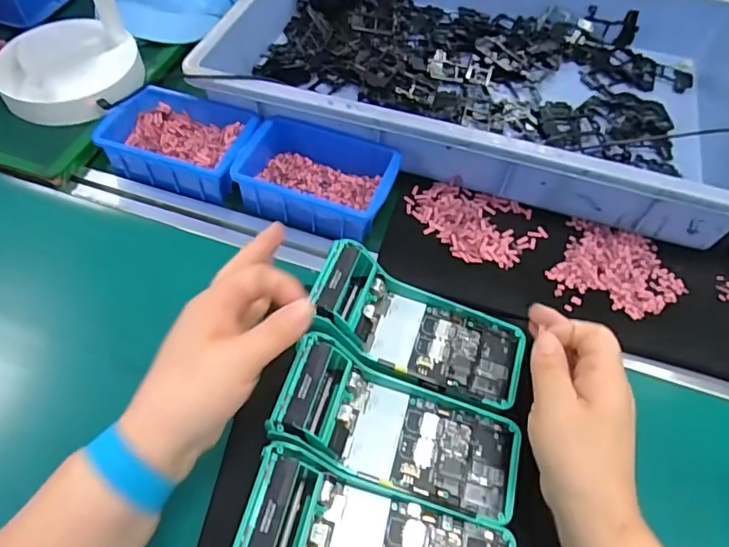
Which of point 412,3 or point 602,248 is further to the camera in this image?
point 412,3

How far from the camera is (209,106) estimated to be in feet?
1.730

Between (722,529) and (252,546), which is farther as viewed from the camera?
(722,529)

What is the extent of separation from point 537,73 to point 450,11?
15.6 cm

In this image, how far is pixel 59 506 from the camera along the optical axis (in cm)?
23.8

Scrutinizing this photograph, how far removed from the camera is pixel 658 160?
1.793 ft

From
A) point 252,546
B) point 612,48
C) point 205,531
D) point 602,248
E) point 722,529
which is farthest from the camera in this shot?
point 612,48

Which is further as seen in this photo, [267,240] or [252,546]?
[267,240]

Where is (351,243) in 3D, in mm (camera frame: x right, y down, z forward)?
(-11, -23, 399)

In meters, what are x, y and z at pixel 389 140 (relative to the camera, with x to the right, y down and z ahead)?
(0.023, -0.130, 0.495)

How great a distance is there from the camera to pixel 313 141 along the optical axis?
51.9cm

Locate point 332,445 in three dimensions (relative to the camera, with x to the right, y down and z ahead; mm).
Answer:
(-21, 113, 329)

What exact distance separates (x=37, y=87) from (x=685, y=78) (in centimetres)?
74.2

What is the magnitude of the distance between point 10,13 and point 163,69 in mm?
188

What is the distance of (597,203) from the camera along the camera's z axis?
48.4cm

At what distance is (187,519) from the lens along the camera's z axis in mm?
336

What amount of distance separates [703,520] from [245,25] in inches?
24.84

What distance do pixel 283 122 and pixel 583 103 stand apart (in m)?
0.342

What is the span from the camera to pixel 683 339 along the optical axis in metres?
0.445

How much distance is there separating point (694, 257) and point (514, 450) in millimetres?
276

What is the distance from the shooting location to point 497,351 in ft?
1.351

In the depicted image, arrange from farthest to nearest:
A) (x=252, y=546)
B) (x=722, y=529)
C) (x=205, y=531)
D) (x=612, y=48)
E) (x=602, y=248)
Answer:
(x=612, y=48) > (x=602, y=248) > (x=722, y=529) > (x=205, y=531) > (x=252, y=546)

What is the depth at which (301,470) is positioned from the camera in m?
0.304
